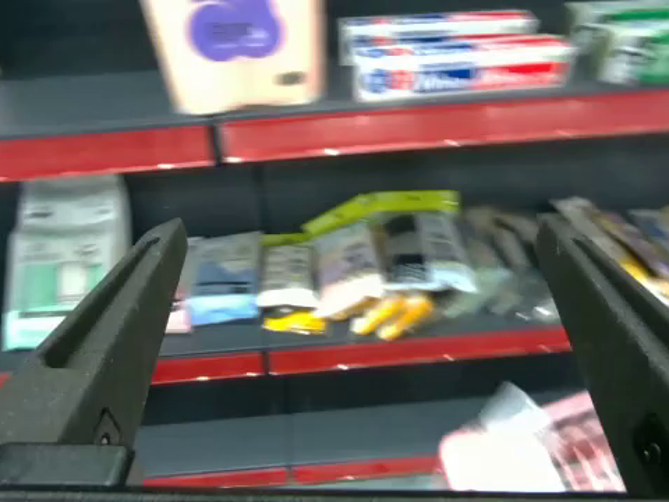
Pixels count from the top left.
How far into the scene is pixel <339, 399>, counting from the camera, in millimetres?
1087 mm.
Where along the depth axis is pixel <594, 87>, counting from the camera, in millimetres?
460 mm.
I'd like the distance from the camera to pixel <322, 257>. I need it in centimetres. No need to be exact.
83 cm.
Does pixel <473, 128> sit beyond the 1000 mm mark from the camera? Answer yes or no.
No.
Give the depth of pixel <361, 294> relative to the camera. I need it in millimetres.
735 mm.
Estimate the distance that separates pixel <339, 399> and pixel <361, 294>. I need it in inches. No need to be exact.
18 in.
